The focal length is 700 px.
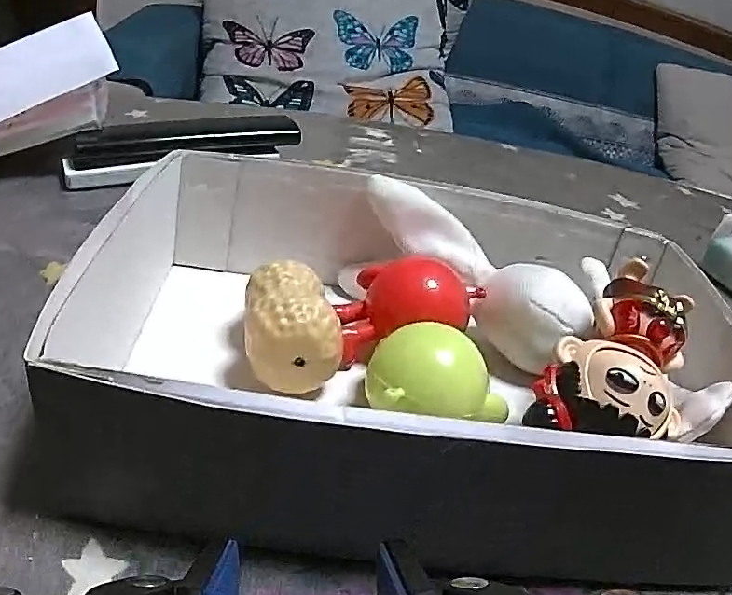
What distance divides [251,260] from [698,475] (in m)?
0.255

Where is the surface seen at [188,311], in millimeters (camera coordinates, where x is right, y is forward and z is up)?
(-89, 343, -6)

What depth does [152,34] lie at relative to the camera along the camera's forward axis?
4.681 feet

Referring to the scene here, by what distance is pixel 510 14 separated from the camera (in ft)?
6.098

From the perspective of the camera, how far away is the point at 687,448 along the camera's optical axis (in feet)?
0.674

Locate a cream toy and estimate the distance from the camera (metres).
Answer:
(292,326), 0.274 metres

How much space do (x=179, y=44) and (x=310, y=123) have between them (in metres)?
1.039

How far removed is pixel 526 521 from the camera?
21.7 centimetres

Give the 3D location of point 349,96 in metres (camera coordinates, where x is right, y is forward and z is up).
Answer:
(-0.034, 1.601, 0.479)

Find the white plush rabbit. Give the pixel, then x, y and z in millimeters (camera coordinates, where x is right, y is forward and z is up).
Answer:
(530, 298), at (77, 320, 0)

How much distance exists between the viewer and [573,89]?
6.390 ft

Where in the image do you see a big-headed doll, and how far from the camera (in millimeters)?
(614, 382), 261 millimeters

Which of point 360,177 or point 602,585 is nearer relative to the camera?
point 602,585

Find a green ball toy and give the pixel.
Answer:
(427, 373)

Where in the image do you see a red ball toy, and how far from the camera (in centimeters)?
(418, 294), 31.0 centimeters

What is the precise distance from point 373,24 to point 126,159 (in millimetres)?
1314

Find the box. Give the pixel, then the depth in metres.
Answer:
(399, 505), 0.212 metres

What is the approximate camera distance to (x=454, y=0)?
1.693 meters

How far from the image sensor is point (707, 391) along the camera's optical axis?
0.287 meters

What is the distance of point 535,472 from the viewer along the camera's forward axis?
0.203 metres

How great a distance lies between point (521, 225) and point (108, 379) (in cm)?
24.7

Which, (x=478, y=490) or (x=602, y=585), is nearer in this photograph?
(x=478, y=490)

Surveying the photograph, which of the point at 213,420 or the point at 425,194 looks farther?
the point at 425,194
